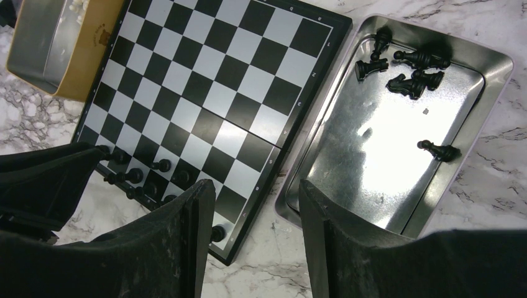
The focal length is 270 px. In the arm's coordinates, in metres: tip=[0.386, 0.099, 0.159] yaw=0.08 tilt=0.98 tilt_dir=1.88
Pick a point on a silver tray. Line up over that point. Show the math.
Silver tray: pixel (373, 174)
Where the gripper would land: (302, 177)
Gap right in the picture ≈ 0.067 m
Gap up in the picture ≈ 0.003 m
Picture right, in the arm's axes = (cos(yaw), sin(yaw)) = (cos(0.08), sin(0.08)) = (0.997, 0.080)
Picture up, in the arm's axes = (-sin(yaw), cos(yaw)) = (-0.080, 0.997)
Move = gap right × picture right + gap up × picture up = 0.067 × (0.997, 0.080) + 0.003 × (-0.080, 0.997) = (0.067, 0.008) m
New position = tip + move = (0.386, 0.099) + (0.067, 0.008) = (0.453, 0.107) m
Length of the move = √(0.067² + 0.008²) = 0.067 m
Lined up already (within 0.02 m)? 0.067 ≥ 0.02, so no
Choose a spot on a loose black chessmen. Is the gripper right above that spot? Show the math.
Loose black chessmen: pixel (410, 84)
Where the gripper would land: (302, 177)
Gap right in the picture ≈ 0.101 m
Gap up in the picture ≈ 0.083 m
Picture right, in the arm's axes = (cos(yaw), sin(yaw)) = (cos(0.08), sin(0.08)) = (0.997, 0.080)
Picture up, in the arm's axes = (-sin(yaw), cos(yaw)) = (-0.080, 0.997)
Move = gap right × picture right + gap up × picture up = 0.101 × (0.997, 0.080) + 0.083 × (-0.080, 0.997) = (0.094, 0.091) m
New position = tip + move = (0.386, 0.099) + (0.094, 0.091) = (0.480, 0.190) m
Length of the move = √(0.094² + 0.091²) = 0.131 m
Lined up (within 0.02 m)? 0.131 ≥ 0.02, so no
